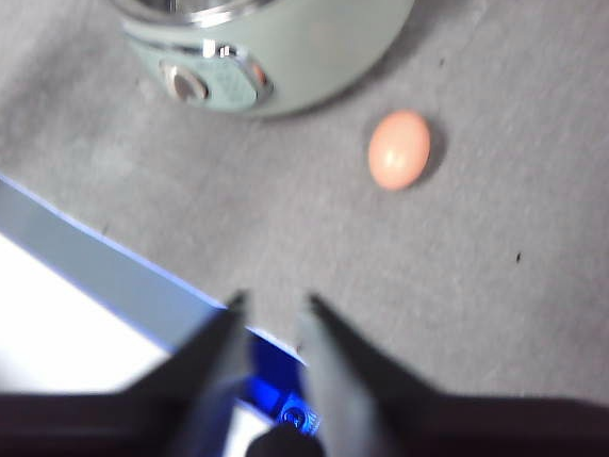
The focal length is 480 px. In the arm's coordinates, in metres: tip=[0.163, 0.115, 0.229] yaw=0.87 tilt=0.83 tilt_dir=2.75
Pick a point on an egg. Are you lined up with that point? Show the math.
Egg: pixel (399, 143)
Going straight down, the gripper lands at: (374, 370)
Gap right in the picture ≈ 0.033 m
Gap up in the picture ≈ 0.150 m
Picture right, in the arm's axes = (cos(yaw), sin(yaw)) = (cos(0.87), sin(0.87)) = (0.645, 0.764)
Picture up, in the arm's axes = (-sin(yaw), cos(yaw)) = (-0.764, 0.645)
Move = gap right * picture right + gap up * picture up = 0.033 * (0.645, 0.764) + 0.150 * (-0.764, 0.645) = (-0.093, 0.122) m
Goal = tip + move = (0.163, 0.115) + (-0.093, 0.122) = (0.070, 0.237) m
Distance to move = sqrt((-0.093)^2 + 0.122^2) = 0.153 m
Lined up (within 0.02 m)? 0.153 >= 0.02, so no
